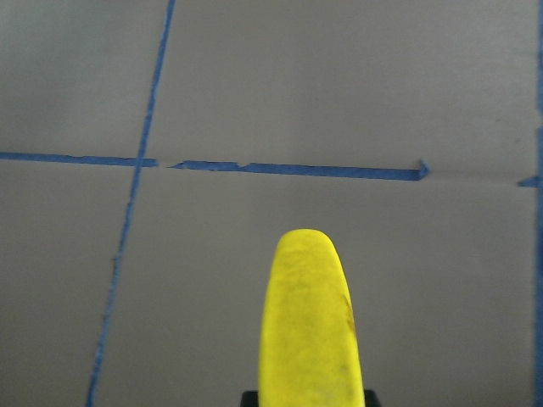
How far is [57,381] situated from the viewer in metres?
0.43

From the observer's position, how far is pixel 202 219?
0.41 metres

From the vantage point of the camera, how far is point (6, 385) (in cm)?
44.9

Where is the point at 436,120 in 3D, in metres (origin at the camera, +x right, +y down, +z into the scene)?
(0.146, -0.072, 0.349)

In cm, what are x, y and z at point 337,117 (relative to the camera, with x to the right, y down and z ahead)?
(6.3, -8.3, 38.2)

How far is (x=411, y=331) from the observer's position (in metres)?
0.32

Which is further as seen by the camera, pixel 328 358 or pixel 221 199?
pixel 221 199

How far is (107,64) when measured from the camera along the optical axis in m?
0.51

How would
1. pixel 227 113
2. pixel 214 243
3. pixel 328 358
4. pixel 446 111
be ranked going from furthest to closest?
pixel 227 113 → pixel 214 243 → pixel 446 111 → pixel 328 358

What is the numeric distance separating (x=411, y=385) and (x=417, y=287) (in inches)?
3.00

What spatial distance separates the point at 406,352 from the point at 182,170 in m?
0.28

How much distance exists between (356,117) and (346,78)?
0.04 metres

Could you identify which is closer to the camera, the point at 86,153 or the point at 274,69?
the point at 274,69

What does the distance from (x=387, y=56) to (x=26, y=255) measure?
47.3cm

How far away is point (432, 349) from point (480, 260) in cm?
8.1

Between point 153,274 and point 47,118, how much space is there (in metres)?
0.28

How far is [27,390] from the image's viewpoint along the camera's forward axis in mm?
437

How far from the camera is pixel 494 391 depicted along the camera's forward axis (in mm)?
291

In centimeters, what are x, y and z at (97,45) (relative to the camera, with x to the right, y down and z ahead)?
(-23.2, -20.9, 52.0)

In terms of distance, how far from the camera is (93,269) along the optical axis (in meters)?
0.44

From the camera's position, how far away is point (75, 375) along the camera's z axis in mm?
419

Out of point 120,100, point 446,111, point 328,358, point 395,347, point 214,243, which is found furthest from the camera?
point 120,100

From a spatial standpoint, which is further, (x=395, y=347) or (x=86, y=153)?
(x=86, y=153)
